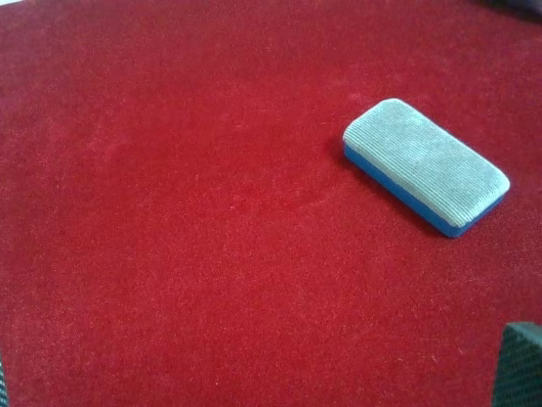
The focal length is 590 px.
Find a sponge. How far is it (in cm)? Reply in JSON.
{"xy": [426, 163], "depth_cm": 40.9}
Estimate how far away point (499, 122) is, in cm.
46.0
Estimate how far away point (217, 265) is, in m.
0.41
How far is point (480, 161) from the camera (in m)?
0.40
